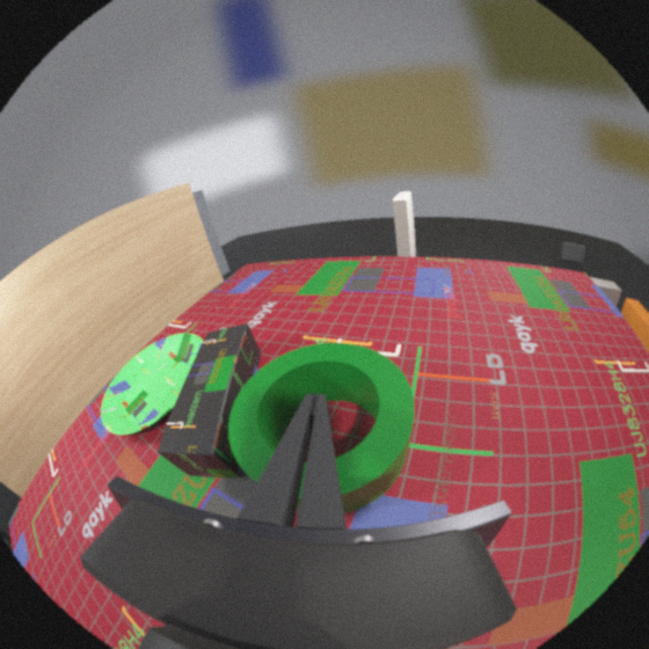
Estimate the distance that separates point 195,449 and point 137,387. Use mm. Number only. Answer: 209
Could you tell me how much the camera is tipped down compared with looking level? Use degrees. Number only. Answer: 34
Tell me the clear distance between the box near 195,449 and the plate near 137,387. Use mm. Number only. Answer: 7
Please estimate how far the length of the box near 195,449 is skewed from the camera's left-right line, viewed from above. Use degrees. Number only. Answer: 86
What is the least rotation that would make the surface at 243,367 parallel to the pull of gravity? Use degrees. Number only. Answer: 0
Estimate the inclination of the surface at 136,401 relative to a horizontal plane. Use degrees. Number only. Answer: 0
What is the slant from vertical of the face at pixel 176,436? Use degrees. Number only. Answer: 90
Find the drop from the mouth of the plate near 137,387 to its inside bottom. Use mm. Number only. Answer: 18
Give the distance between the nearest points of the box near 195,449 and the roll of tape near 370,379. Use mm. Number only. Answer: 11
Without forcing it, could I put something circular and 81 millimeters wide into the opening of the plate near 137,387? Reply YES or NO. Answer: YES
